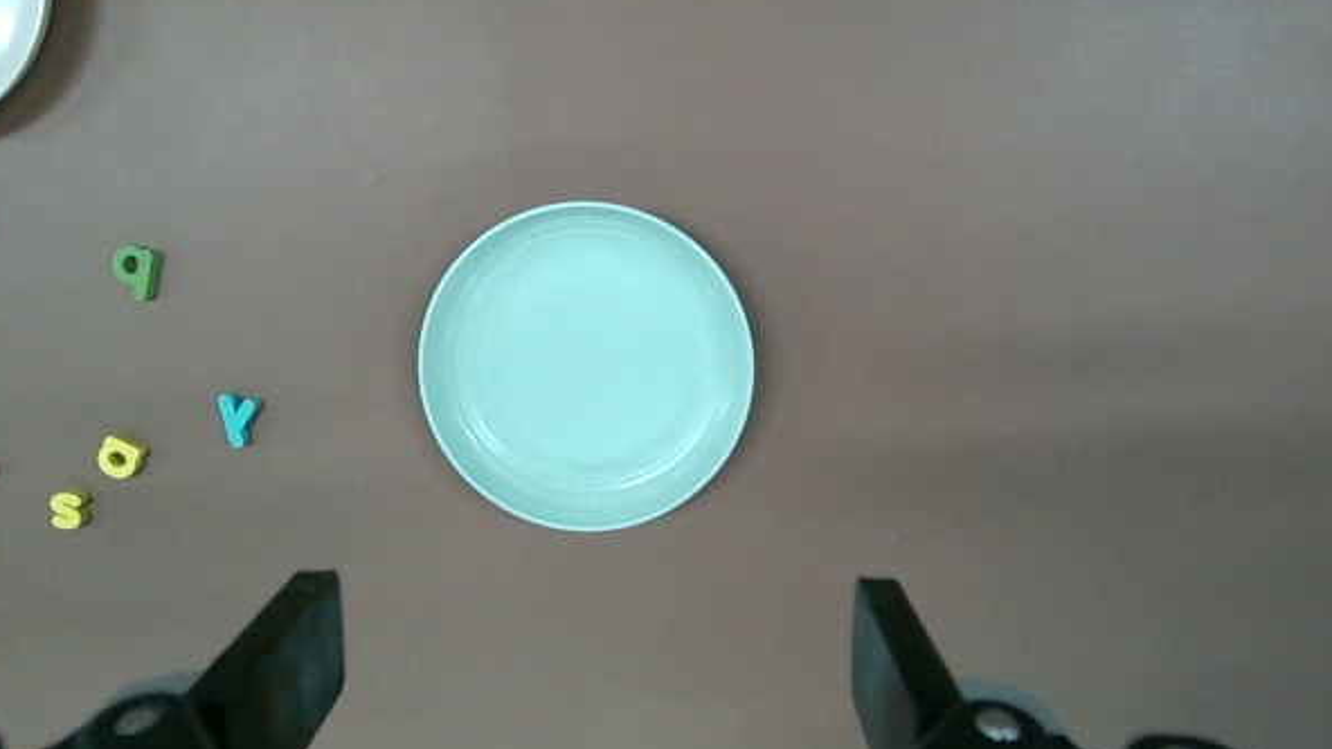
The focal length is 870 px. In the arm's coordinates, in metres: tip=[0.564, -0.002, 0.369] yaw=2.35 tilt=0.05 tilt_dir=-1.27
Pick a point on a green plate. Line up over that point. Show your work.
Green plate: at (583, 349)
Spot straight below the gripper: (667, 322)
Gap right in the picture ≈ -0.051 m
Gap up in the picture ≈ -0.016 m
Picture right, in the arm's axes = (cos(yaw), sin(yaw)) = (cos(2.35), sin(2.35)) = (-0.703, 0.711)
Picture up, in the arm's axes = (-sin(yaw), cos(yaw)) = (-0.711, -0.703)
Move = gap right × picture right + gap up × picture up = -0.051 × (-0.703, 0.711) + (-0.016) × (-0.711, -0.703) = (0.047, -0.025) m
New position = tip + move = (0.564, -0.002) + (0.047, -0.025) = (0.611, -0.027) m
Distance to move = √(0.047² + (-0.025)²) = 0.053 m
Lined up before moving (within 0.02 m)? 0.053 ≥ 0.02, so no
